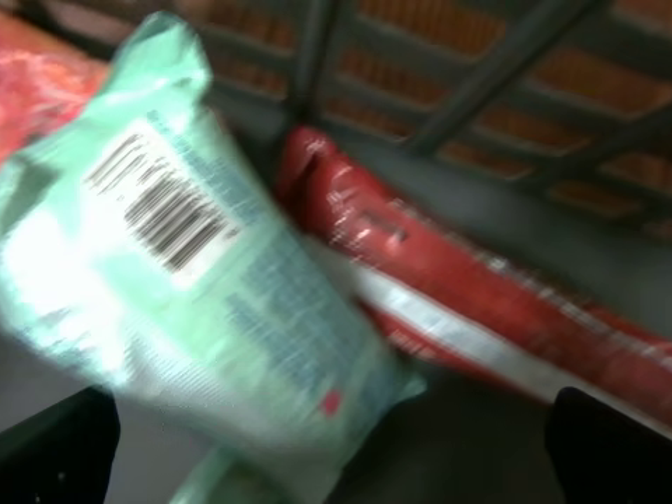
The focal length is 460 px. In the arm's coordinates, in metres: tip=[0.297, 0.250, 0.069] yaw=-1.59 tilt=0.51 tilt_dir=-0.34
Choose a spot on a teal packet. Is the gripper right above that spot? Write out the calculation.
Teal packet: at (100, 209)
Spot straight below the gripper: (298, 360)
Gap right in the image ≈ -0.044 m
Gap up in the image ≈ 0.042 m
Image right, in the arm's axes = (cos(yaw), sin(yaw)) = (cos(-1.59), sin(-1.59)) = (-0.019, -1.000)
Image up, in the arm's axes = (-sin(yaw), cos(yaw)) = (1.000, -0.019)
Move = gap right × image right + gap up × image up = -0.044 × (-0.019, -1.000) + 0.042 × (1.000, -0.019) = (0.043, 0.043) m
New position = tip + move = (0.297, 0.250) + (0.043, 0.043) = (0.340, 0.293) m
Distance to move = √(0.043² + 0.043²) = 0.061 m
Lined up (within 0.02 m)? 0.061 ≥ 0.02, so no
